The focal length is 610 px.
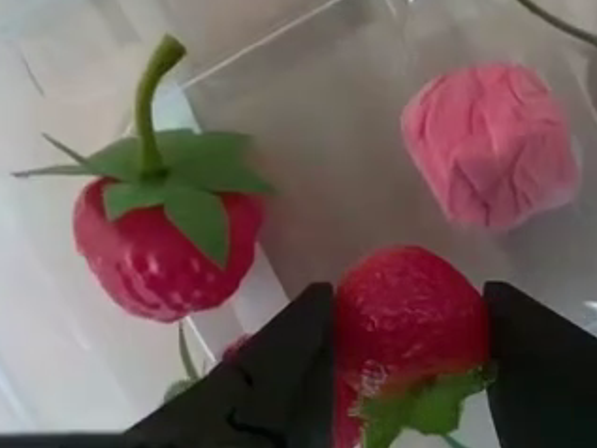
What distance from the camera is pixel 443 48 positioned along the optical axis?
11.6cm

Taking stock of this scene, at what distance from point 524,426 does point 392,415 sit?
0.071ft

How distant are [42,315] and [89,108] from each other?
50mm

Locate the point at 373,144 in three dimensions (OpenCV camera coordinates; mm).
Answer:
(16, -16, 123)

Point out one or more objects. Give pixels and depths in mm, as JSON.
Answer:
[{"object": "red strawberry", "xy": [407, 313], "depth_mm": 93}, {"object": "leafy strawberry", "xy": [162, 247], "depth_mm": 109}, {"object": "stem", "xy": [541, 12], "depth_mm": 110}, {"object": "pink ball", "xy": [490, 147], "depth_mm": 104}]

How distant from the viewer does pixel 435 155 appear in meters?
0.108

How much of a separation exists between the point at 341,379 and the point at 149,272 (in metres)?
0.038

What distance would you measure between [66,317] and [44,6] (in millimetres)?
68

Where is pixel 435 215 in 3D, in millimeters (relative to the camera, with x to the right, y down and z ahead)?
(29, -2, 124)

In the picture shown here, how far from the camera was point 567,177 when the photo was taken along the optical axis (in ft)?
0.351

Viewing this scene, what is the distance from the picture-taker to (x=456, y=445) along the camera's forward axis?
134mm

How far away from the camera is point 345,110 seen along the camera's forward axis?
0.123 m

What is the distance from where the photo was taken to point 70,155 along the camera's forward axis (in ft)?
0.443

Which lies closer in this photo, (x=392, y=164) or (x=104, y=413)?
(x=392, y=164)

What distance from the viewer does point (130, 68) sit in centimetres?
12.9

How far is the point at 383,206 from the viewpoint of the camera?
0.126 meters

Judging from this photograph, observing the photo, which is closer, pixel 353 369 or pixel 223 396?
pixel 223 396
